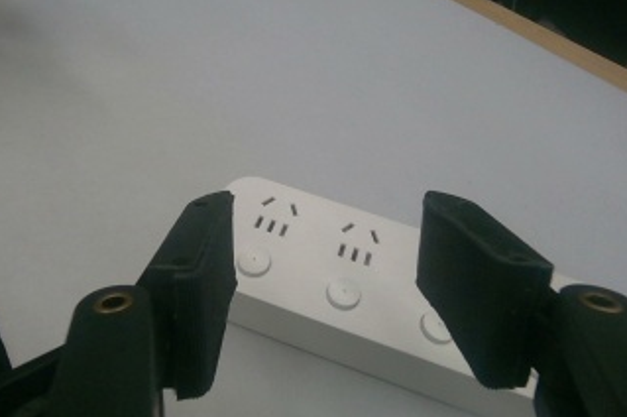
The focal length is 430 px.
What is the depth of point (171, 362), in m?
0.071
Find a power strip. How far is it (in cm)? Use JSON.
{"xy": [329, 296], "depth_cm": 18.4}
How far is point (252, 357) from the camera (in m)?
0.195
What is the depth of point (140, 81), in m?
0.323
